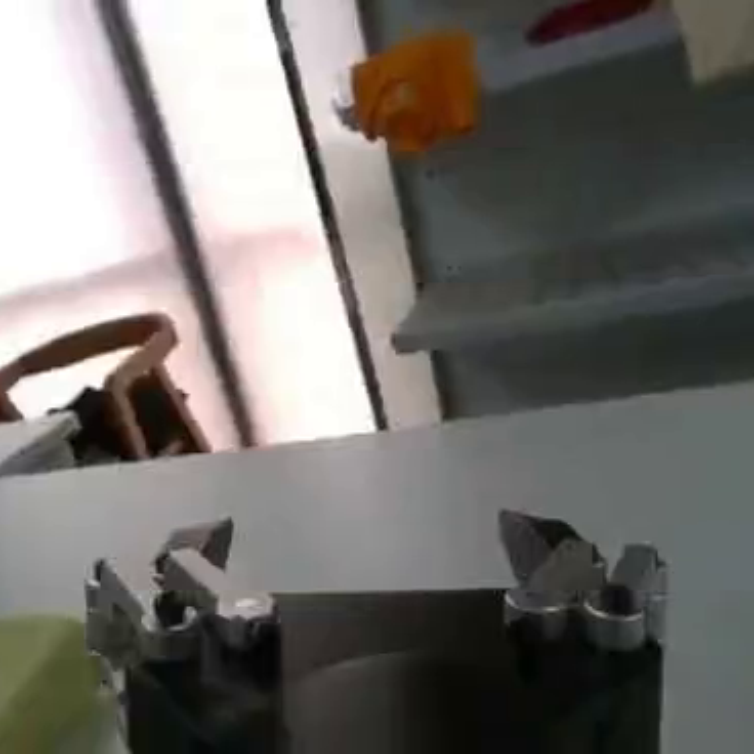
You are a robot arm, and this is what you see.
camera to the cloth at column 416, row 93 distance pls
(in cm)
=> 97.1
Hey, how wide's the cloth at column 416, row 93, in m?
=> 0.180
